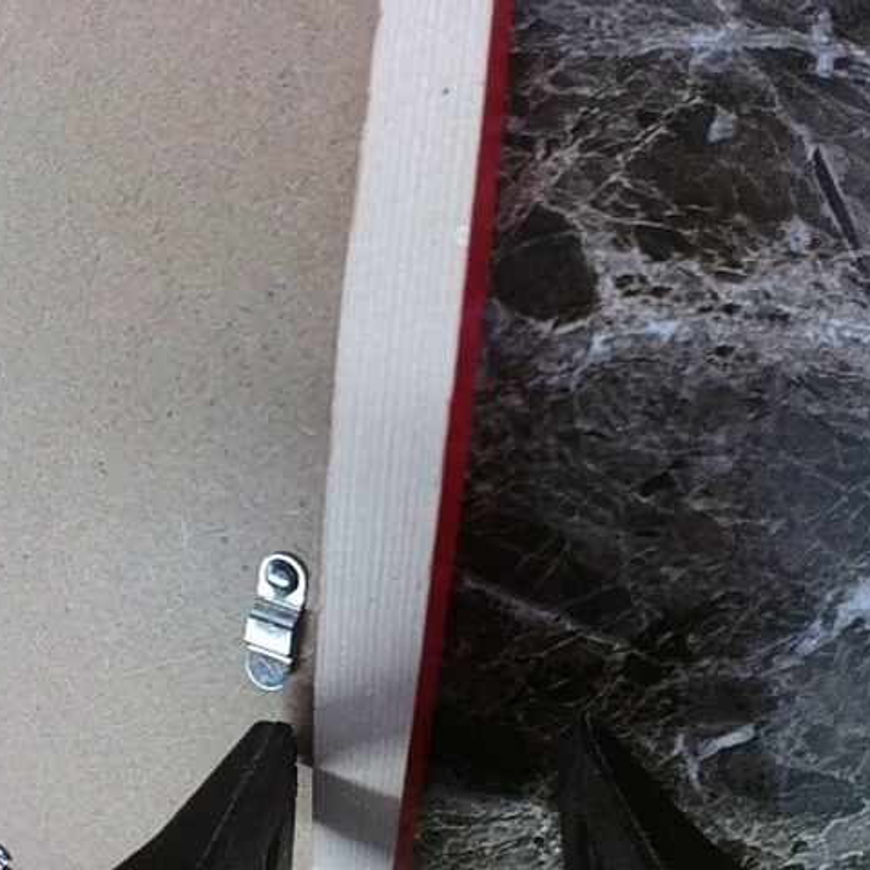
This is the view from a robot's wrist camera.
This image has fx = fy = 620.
* **measured fingertip distance to the small metal clip located at (283, 580) (cm):** 3.7
